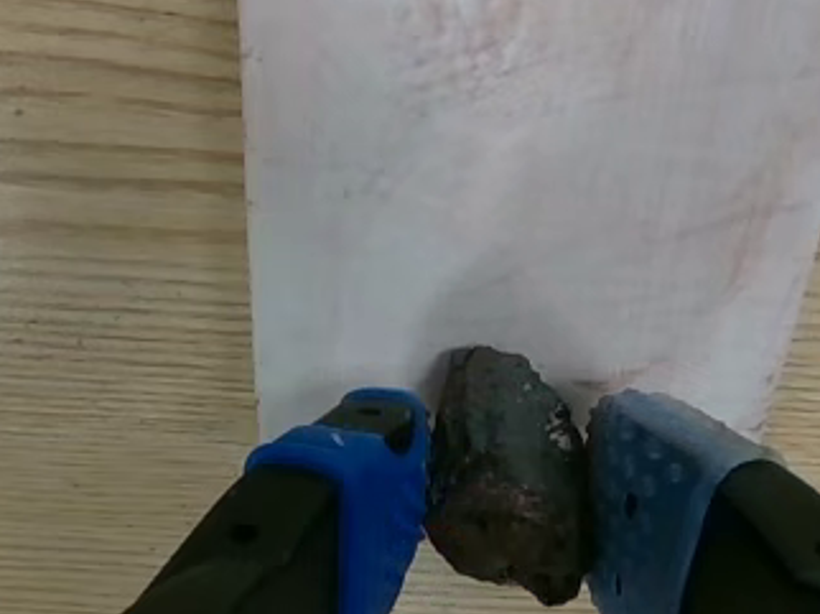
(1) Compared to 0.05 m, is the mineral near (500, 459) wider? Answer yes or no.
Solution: no
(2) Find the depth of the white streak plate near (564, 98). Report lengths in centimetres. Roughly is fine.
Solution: 10 cm
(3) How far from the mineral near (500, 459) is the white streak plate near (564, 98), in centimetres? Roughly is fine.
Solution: 4 cm
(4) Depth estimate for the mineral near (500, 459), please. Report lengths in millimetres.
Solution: 123 mm
